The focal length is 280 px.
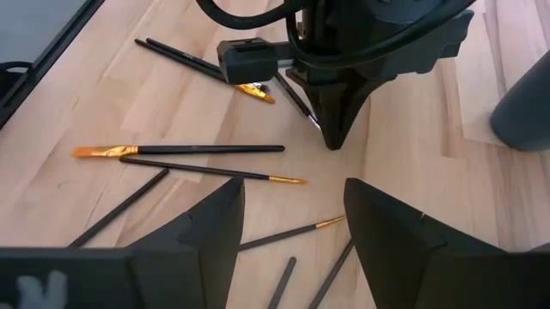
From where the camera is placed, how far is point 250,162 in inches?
9.80

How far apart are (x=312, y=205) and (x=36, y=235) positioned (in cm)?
21.8

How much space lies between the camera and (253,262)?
0.21 metres

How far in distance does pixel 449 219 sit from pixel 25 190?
356 mm

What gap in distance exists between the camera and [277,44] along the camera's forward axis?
0.650 ft

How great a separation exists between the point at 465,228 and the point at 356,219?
19.2 cm

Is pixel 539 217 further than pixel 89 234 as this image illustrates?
Yes

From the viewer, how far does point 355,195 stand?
0.09 meters

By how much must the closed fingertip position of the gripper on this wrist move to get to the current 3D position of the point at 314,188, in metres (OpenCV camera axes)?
(0.025, 0.009, 0.131)

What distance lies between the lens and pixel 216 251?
6.9 cm

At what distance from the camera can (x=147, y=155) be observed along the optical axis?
0.25 m

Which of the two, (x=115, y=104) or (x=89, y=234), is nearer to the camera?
(x=89, y=234)

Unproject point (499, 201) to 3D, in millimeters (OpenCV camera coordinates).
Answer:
(198, 39, 241)

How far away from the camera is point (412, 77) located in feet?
0.99

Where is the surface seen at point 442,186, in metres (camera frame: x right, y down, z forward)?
(0.150, 0.027, 0.245)

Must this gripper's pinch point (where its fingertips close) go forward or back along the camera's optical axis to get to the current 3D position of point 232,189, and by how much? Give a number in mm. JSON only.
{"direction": "back", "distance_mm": 18}

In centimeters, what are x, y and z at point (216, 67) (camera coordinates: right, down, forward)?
(-5.9, -9.3, 29.0)

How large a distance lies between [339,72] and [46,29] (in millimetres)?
333

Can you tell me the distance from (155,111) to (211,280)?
0.778 ft

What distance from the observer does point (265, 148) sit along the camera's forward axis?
0.825ft

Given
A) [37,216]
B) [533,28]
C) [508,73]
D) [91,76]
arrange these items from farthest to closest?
1. [533,28]
2. [508,73]
3. [91,76]
4. [37,216]

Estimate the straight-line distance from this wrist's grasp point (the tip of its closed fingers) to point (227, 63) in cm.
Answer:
10.7

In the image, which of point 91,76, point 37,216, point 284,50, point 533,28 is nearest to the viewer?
point 284,50

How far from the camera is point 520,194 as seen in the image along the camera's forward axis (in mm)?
244

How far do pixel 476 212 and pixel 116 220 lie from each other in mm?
299

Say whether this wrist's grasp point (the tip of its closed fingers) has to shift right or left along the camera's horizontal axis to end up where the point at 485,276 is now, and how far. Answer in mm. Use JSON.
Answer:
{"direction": "right", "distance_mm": 24}

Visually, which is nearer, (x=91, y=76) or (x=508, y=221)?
(x=508, y=221)
